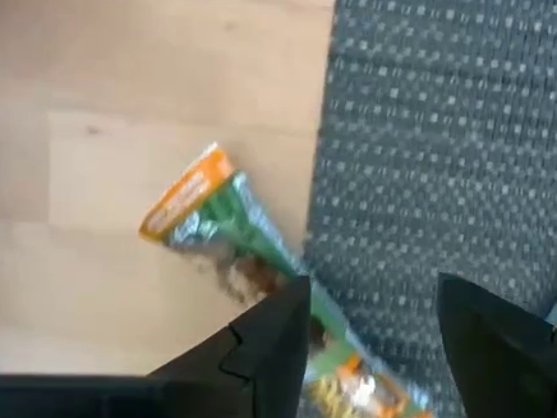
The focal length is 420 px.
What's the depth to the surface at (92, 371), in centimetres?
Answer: About 18.4 cm from the camera.
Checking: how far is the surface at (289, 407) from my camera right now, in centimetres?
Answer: Somewhere near 8.1 cm.
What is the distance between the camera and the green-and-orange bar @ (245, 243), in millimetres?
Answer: Looks like 161 mm.
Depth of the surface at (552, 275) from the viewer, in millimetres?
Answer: It's about 151 mm away.
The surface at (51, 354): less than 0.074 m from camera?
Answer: No.
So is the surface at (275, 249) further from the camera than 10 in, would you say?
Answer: No.
